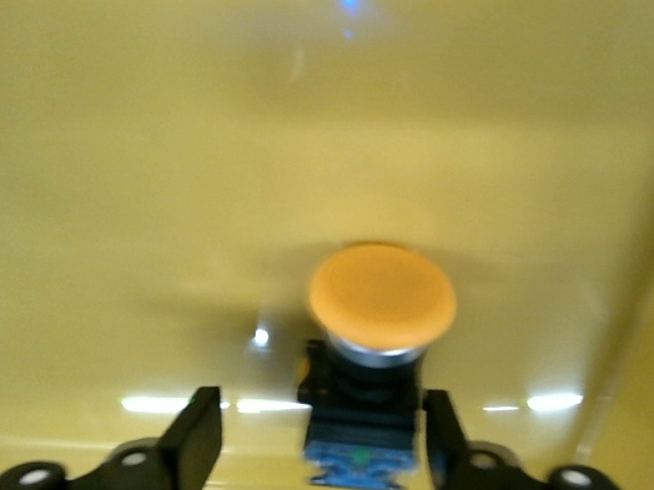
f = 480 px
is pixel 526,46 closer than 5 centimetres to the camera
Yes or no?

No

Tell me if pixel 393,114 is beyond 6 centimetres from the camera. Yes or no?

Yes

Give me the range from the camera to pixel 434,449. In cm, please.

Approximately 13.3 centimetres

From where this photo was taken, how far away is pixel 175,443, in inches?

Approximately 4.9 inches

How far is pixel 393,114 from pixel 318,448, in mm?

Approximately 98 millimetres

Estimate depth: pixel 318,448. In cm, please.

Approximately 14.2 centimetres

